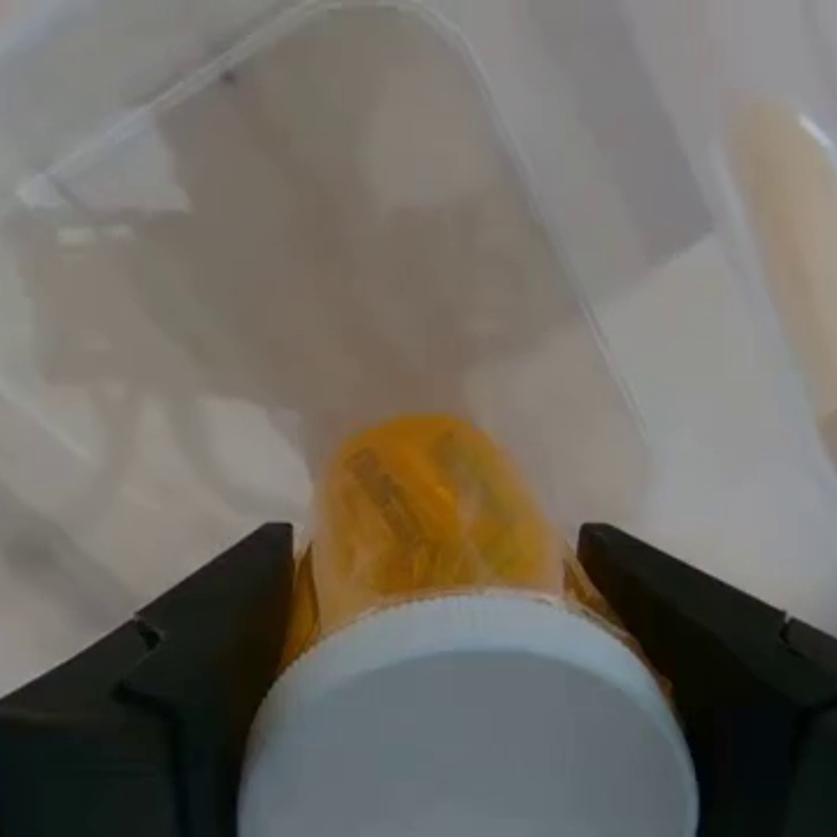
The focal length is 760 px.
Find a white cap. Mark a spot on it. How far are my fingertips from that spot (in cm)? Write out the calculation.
Where the fingertips would meet: pixel (447, 553), depth: about 10.9 cm
White cap: pixel (468, 719), depth: about 6.9 cm
Ahead = object depth - fingertip depth = 6.9 - 10.9 = -4.0 cm
Right of the fingertips: about -0.2 cm
Down from the fingertips: about 0.9 cm
Straight-line distance = sqrt(ahead^2 + right^2 + down^2) = sqrt((-4.0)^2 + (-0.2)^2 + 0.9^2) = 4.1 cm
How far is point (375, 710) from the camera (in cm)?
6.9
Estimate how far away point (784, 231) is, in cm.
13.9
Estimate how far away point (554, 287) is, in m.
0.138
